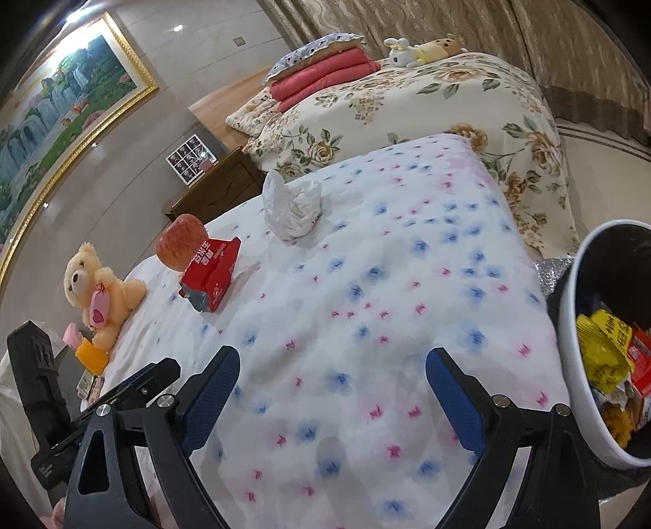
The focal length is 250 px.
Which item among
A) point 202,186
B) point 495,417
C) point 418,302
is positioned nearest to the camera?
point 495,417

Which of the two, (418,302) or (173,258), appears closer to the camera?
(418,302)

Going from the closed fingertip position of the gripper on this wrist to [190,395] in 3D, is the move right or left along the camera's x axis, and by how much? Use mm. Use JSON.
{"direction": "left", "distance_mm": 51}

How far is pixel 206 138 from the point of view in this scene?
1.283m

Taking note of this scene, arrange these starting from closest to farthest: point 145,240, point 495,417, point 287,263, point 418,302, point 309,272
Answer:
point 495,417, point 418,302, point 309,272, point 287,263, point 145,240

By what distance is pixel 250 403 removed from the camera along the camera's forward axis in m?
0.155

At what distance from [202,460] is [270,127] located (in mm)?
1434

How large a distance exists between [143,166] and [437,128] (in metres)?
1.608

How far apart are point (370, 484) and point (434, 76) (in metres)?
0.953

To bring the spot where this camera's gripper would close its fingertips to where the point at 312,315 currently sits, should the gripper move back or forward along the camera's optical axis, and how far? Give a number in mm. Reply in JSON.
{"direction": "forward", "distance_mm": 51}

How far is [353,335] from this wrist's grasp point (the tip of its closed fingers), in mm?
28

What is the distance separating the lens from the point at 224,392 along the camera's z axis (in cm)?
9.3

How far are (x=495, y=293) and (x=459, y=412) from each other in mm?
80

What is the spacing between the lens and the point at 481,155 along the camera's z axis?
0.586 m

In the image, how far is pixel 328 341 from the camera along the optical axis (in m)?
0.160

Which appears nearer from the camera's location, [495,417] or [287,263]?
[495,417]

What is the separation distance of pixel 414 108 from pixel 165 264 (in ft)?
2.633

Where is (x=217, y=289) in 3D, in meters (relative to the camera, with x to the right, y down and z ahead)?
(-0.119, 0.010, 0.243)

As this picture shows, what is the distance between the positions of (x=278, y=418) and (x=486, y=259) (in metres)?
0.168

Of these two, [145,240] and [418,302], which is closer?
[418,302]

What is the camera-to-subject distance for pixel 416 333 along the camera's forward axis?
135mm

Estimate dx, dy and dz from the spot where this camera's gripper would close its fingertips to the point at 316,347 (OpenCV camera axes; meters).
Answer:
(-0.010, 0.008, 0.032)

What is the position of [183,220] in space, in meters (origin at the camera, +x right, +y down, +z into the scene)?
(-0.224, -0.089, 0.325)

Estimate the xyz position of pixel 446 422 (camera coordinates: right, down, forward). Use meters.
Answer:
(0.056, 0.069, 0.097)

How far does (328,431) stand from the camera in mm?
121

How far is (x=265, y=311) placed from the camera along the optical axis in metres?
0.210

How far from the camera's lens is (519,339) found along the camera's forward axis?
0.332 ft
